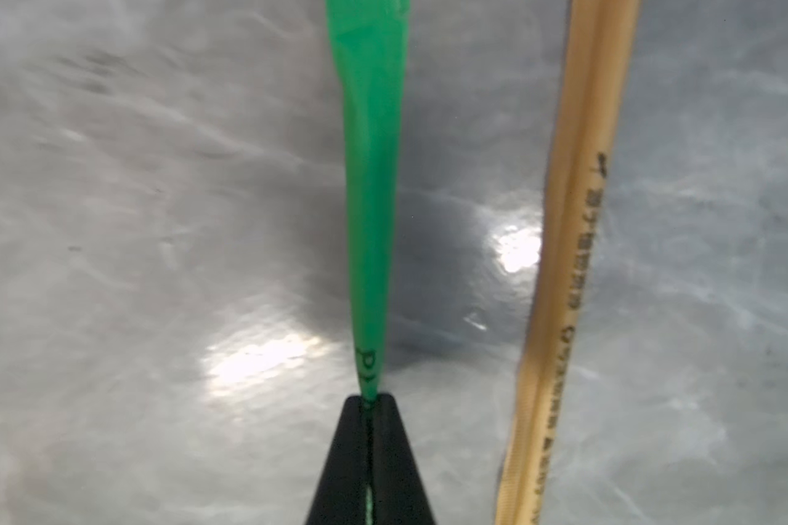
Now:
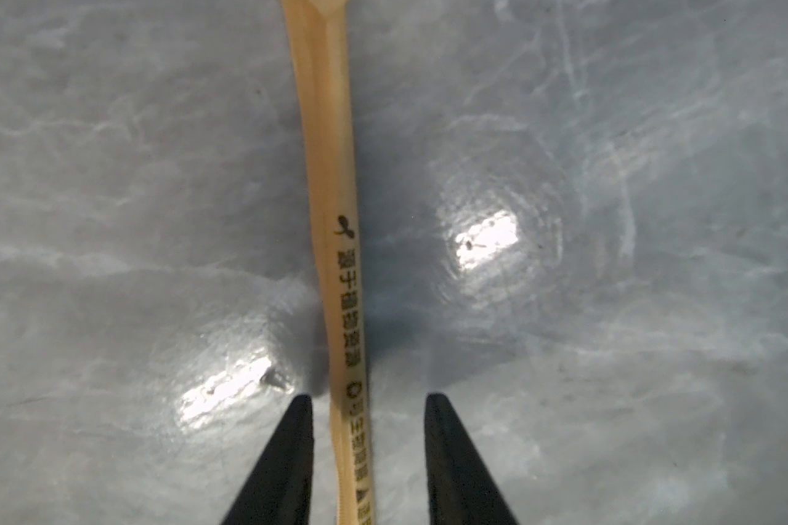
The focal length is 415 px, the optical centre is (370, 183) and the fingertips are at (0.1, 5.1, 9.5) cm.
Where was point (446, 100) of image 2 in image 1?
[715, 51]
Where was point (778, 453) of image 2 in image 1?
out of view
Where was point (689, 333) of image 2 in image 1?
out of view
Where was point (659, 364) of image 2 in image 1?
out of view
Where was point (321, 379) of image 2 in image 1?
[519, 322]
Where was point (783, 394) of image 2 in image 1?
out of view
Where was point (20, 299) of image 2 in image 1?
[254, 199]
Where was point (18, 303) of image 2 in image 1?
[251, 202]
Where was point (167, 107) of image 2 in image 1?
[437, 28]
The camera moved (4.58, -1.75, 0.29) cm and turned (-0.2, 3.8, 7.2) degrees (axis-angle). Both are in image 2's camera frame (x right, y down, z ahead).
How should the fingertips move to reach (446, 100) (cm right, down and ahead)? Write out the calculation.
In image 1: (715, 51)
Lens distortion: small
Without the rotation = (715, 51) rotated by (0.2, -3.8, -7.2) degrees = (653, 17)
Disparity in x = 653 - 446 = 207 px
Pixels from centre = 653 - 370 = 283 px
Depth = (focal length * move right - pixels from centre * move ahead) / disparity = (415 * 4.58 - 283 * 0.29) / 207 = (1900.7 - 82.07) / 207 = 1818.63 / 207 = 8.8 cm
Right of the camera = (x - centre x) * depth / focal length = (446 - 370) * 8.8 / 415 = 1.6 cm
Down from the camera = (y - centre y) * depth / focal length = (100 - 183) * 8.8 / 415 = -1.8 cm
Offset = (right, down, depth) - fingertips = (1.6, -1.8, 8.8) - (0.1, 5.1, 9.5) = (1.5, -6.9, -0.7) cm
Between the fingers? no
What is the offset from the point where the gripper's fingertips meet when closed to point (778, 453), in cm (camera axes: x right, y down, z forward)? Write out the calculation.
In image 1: out of view, so can't triangulate
Depth ≈ 11.2 cm
Right of the camera ≈ 11.0 cm
Down from the camera ≈ 6.8 cm
Offset = (right, down, depth) - fingertips = (11.0, 6.8, 11.2) - (0.1, 5.1, 9.5) = (10.9, 1.7, 1.7) cm
Between the fingers? no
